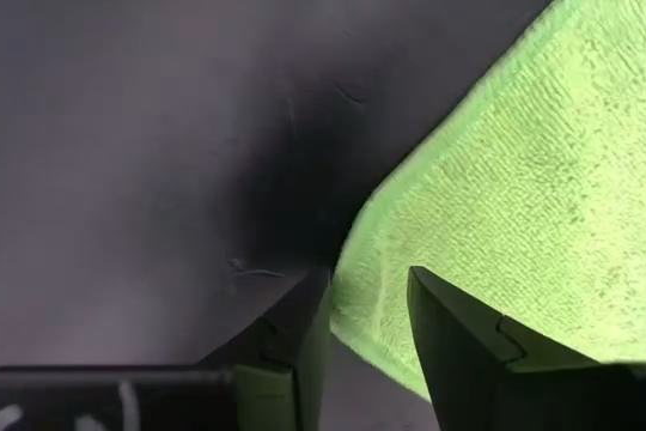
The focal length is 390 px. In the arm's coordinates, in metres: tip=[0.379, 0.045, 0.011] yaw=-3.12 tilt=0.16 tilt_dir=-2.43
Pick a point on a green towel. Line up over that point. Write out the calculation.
Green towel: at (546, 201)
Spot straight below the gripper: (363, 270)
Error right in the picture ≈ 0.057 m
Error up in the picture ≈ 0.021 m
Picture right, in the arm's axes = (cos(yaw), sin(yaw)) = (cos(-3.12), sin(-3.12)) = (-1.000, -0.022)
Picture up, in the arm's axes = (-sin(yaw), cos(yaw)) = (0.022, -1.000)
Move = error right × picture right + error up × picture up = 0.057 × (-1.000, -0.022) + 0.021 × (0.022, -1.000) = (-0.057, -0.022) m
Goal = tip + move = (0.379, 0.045) + (-0.057, -0.022) = (0.322, 0.023) m
Length of the move = √((-0.057)² + (-0.022)²) = 0.061 m
Lined up to begin with (within 0.02 m)? 0.061 ≥ 0.02, so no
